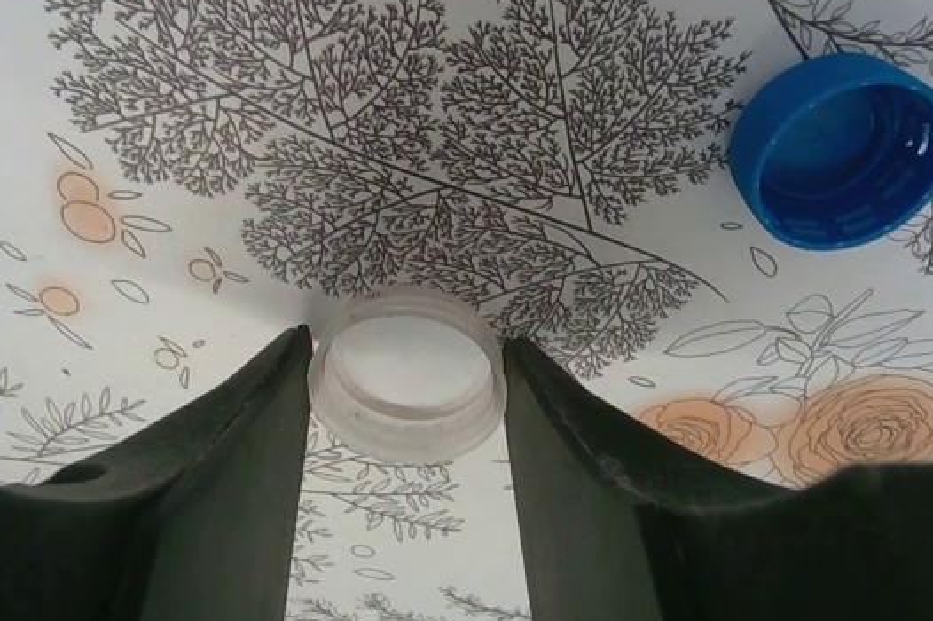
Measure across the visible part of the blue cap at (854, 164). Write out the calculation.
True size ~ 3.2 cm
Edge pixels: (791, 69), (896, 227)
Size in pixels = sqrt((896 - 791)**2 + (227 - 69)**2) = 190 px
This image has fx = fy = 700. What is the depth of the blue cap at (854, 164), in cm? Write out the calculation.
Distance from the camera = focal length * true size / size in pixels = 700 * 3.2 / 190 = 11.8 cm
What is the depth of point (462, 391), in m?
0.16
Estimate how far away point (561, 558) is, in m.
0.09
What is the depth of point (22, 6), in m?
0.12
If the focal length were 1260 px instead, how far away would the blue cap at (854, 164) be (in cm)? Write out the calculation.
Distance from the camera = focal length * true size / size in pixels = 1260 * 3.2 / 190 = 21.2 cm
